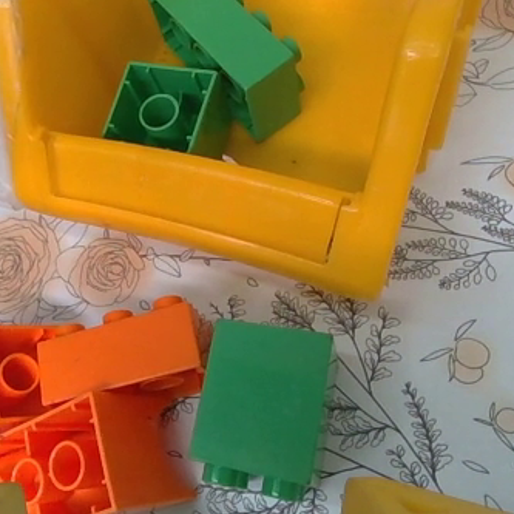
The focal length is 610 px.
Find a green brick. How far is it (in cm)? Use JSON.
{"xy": [263, 403], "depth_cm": 15.4}
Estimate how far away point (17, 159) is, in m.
0.19
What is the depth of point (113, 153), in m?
0.18
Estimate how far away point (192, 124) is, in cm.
20.5
